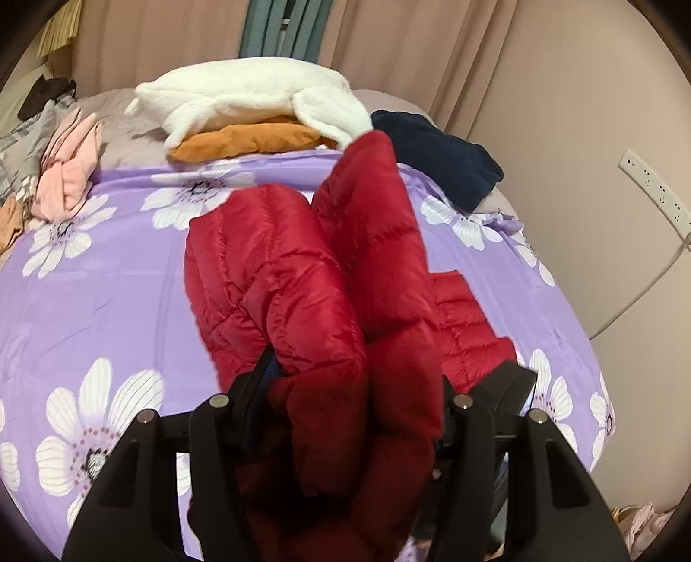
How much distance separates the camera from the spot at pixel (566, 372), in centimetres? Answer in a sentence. It's roughly 36.3 cm from the lens.
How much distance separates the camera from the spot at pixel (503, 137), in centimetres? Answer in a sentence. It's roughly 110.8 cm from the lens.
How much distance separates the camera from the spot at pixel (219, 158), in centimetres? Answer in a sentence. It's roughly 43.4 cm from the lens.
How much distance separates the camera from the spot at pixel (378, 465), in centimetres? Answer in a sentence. It's roughly 6.8 cm from the lens.
